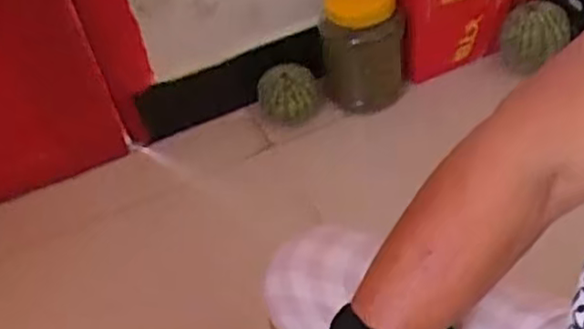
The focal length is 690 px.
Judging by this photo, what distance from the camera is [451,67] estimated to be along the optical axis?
160.7cm

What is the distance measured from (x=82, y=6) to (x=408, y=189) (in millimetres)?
889

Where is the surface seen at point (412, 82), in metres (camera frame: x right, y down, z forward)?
(0.275, -0.187, 1.574)

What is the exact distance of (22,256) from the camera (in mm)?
1282

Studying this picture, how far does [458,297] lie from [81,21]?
0.895 meters

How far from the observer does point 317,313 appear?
0.513 metres

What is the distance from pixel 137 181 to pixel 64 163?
0.177 m

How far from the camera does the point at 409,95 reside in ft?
5.166

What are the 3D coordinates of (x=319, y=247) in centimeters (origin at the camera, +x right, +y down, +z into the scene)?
(2.2, 6.6, 54.2)

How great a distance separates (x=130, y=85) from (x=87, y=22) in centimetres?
19.9

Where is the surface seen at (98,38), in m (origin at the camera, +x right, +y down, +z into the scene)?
(-0.322, -0.209, 1.154)

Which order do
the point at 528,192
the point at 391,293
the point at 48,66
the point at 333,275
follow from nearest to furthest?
1. the point at 528,192
2. the point at 391,293
3. the point at 333,275
4. the point at 48,66

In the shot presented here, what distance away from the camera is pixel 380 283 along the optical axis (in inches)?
16.44

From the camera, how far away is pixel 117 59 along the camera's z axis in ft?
3.998

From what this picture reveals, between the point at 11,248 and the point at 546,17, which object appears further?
the point at 546,17

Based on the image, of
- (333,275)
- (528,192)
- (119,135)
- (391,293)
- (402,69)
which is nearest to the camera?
(528,192)

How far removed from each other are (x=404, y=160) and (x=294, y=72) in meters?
0.369

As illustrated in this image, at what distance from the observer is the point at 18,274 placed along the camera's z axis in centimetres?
128.1

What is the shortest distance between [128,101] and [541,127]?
106.1 cm

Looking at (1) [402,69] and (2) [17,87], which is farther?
(1) [402,69]

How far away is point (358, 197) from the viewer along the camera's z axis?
159.6 cm

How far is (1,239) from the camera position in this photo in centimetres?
126.7
